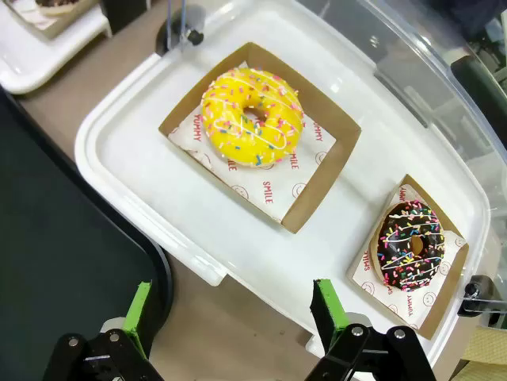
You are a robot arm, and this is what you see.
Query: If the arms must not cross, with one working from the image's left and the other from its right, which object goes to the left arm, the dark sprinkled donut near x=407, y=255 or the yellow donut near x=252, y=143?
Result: the yellow donut
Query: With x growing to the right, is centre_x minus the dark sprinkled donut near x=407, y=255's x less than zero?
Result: yes
